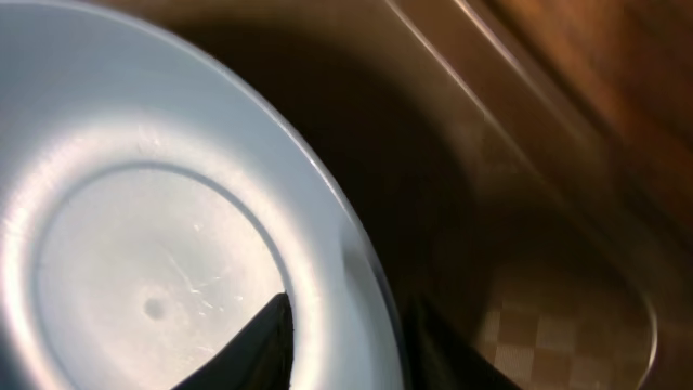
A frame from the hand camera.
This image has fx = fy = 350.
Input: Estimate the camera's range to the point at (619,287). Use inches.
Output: 4.4 inches
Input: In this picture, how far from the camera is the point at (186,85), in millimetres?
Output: 102 millimetres
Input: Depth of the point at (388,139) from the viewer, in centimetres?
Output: 11.9 centimetres
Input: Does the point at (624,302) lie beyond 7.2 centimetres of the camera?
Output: Yes
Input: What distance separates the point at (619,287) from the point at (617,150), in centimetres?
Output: 4.4 centimetres
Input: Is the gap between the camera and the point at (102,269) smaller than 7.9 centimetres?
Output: No
